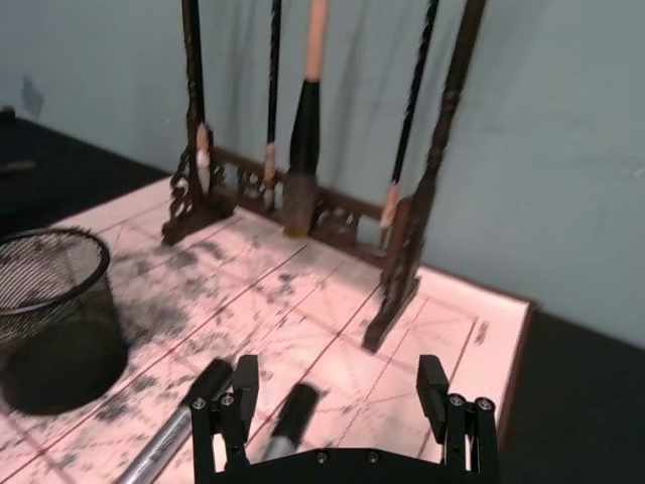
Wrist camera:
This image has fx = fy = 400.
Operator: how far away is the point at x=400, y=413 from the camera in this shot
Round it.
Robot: 30 centimeters
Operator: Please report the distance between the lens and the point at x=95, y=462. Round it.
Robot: 25 centimeters
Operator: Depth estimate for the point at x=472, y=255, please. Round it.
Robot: 42 centimeters
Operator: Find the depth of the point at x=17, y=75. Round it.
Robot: 66 centimeters
